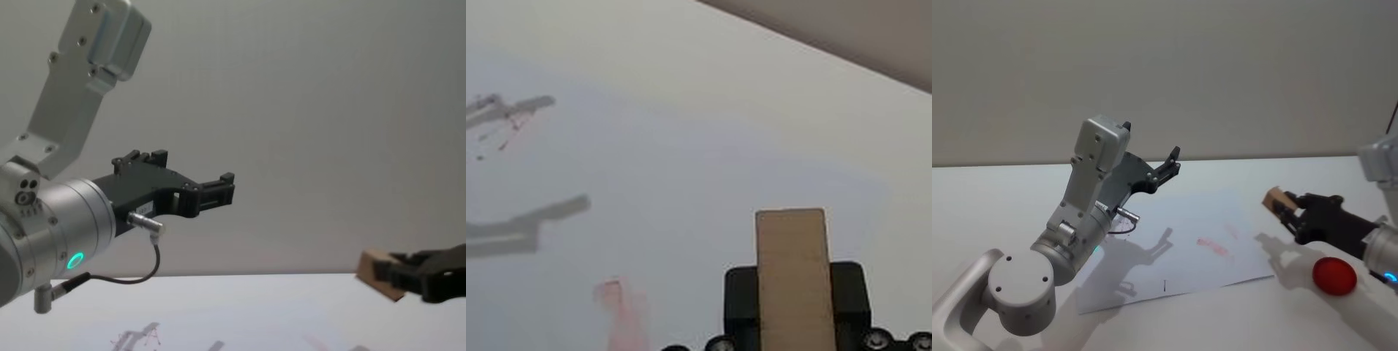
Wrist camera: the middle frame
> Need the farther of the stamp @ [796, 313] and the spot at [565, 66] from the camera.
spot at [565, 66]
> In three-dimensional space, how far apart are the stamp @ [796, 313] and the spot at [565, 66] (centimeters)? Roughly is fine. Digits only.
29
> Would the white sheet @ [570, 197] be more than 66 cm from the camera in this shot?
No
